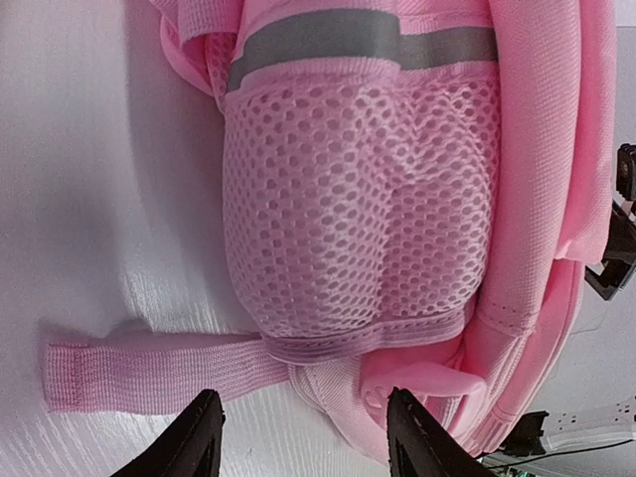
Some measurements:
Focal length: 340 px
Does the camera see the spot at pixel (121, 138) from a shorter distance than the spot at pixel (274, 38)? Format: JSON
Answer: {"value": false}
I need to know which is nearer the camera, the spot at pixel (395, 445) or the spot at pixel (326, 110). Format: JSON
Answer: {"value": "spot at pixel (326, 110)"}
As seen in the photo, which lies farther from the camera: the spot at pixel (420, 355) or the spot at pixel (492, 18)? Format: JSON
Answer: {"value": "spot at pixel (420, 355)"}
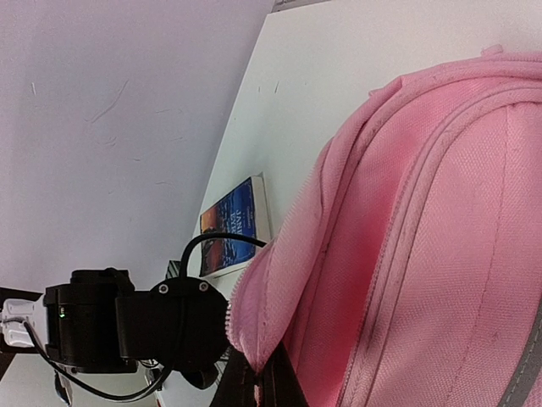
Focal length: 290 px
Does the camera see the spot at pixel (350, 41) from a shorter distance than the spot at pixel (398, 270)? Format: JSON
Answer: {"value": false}
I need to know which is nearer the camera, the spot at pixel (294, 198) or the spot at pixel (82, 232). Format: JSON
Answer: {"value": "spot at pixel (294, 198)"}
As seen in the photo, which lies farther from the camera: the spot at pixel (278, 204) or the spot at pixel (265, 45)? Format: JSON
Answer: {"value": "spot at pixel (265, 45)"}
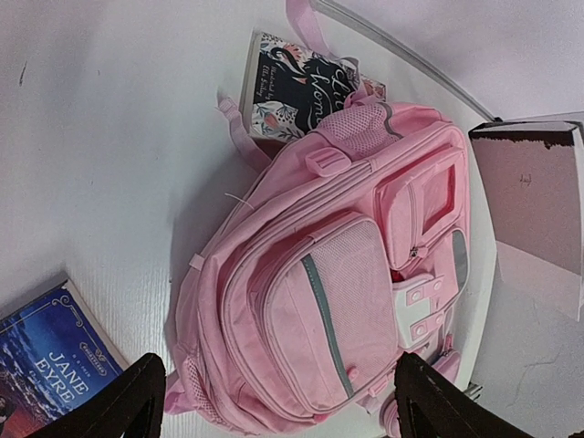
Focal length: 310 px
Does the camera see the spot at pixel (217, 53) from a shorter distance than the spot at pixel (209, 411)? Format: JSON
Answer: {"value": false}
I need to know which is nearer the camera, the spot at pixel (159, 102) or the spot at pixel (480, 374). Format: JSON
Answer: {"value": "spot at pixel (159, 102)"}
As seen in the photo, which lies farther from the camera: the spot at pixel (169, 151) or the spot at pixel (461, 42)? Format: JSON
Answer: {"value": "spot at pixel (461, 42)"}
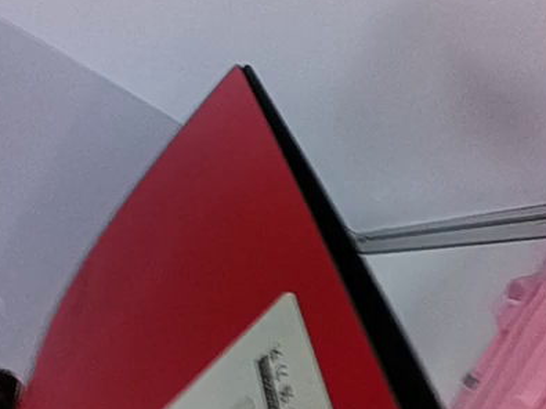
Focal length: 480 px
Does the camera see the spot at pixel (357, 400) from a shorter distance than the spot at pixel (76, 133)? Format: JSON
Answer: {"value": true}
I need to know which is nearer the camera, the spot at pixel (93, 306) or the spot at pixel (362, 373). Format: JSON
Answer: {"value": "spot at pixel (362, 373)"}
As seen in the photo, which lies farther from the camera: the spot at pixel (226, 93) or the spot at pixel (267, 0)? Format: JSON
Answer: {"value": "spot at pixel (267, 0)"}
